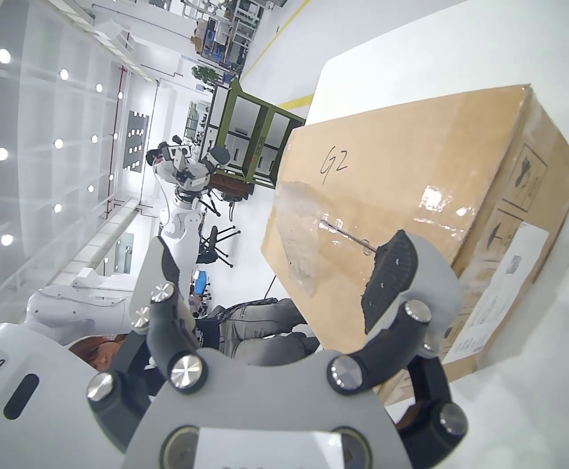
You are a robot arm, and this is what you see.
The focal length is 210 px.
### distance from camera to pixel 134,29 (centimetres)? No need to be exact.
roughly 402cm

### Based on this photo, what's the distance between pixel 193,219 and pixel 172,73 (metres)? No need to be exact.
roughly 6.58m

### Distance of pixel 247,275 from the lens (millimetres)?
roughly 2620mm

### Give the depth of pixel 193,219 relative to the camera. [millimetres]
roughly 578mm

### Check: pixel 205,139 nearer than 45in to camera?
no

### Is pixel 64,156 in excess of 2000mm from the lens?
yes

